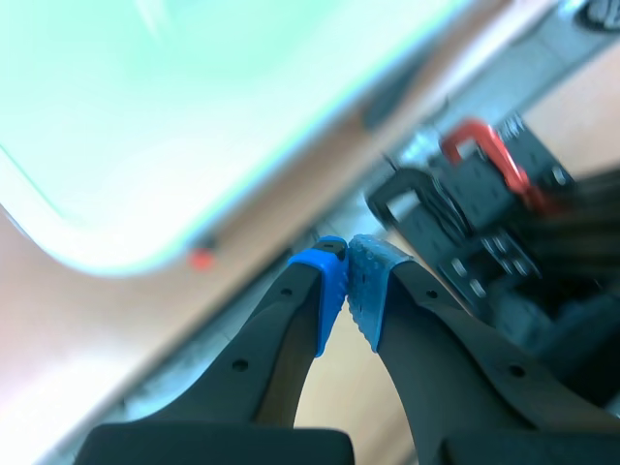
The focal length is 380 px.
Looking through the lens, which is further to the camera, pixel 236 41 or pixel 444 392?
pixel 236 41

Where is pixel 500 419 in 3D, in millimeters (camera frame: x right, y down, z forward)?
(30, 29, 60)

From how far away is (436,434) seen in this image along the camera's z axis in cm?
8.0

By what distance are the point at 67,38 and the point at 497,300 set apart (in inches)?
17.68

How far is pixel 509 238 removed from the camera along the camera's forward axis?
42.2 cm

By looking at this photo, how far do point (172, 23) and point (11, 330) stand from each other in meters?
0.38

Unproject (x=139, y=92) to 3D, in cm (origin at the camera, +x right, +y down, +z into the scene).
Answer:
(-9.7, -8.3, 21.1)

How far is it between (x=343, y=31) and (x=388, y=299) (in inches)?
7.00

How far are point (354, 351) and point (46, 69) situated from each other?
1.187 ft

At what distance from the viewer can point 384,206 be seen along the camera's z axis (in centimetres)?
43.1

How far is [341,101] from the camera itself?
0.22 m

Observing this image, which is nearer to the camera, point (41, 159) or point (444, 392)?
point (444, 392)

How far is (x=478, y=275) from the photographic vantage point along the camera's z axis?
43.0 cm

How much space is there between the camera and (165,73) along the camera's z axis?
0.697 feet

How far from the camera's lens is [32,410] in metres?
0.40

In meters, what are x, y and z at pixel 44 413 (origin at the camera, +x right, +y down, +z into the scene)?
(-0.287, 0.185, 0.402)

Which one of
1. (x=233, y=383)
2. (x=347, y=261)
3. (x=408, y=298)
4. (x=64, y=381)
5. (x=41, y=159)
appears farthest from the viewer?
(x=64, y=381)

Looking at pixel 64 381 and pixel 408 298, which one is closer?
pixel 408 298

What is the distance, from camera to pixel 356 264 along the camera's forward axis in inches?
4.84

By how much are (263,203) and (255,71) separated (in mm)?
212

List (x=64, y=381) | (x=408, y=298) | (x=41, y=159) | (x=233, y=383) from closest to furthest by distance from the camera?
(x=233, y=383), (x=408, y=298), (x=41, y=159), (x=64, y=381)

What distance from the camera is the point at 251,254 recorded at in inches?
16.48

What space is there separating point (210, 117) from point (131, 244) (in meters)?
0.08
